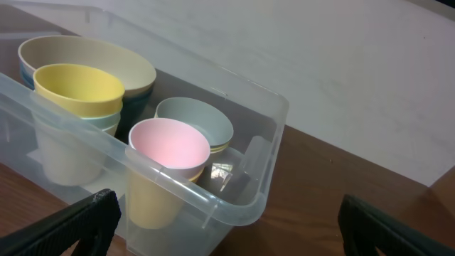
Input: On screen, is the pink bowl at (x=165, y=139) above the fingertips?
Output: Yes.
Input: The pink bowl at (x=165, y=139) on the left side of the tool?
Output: yes
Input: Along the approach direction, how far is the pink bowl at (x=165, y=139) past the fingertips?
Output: That'd be 131 millimeters.
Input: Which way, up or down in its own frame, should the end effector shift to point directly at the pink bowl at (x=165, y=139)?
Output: Go down.
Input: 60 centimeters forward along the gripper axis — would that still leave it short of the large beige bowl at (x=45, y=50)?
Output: no
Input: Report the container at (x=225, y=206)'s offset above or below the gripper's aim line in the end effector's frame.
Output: It's 27 millimeters down in the gripper's frame.
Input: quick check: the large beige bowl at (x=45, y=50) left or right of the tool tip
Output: Left!
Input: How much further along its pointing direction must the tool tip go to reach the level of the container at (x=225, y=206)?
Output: 31 millimeters.
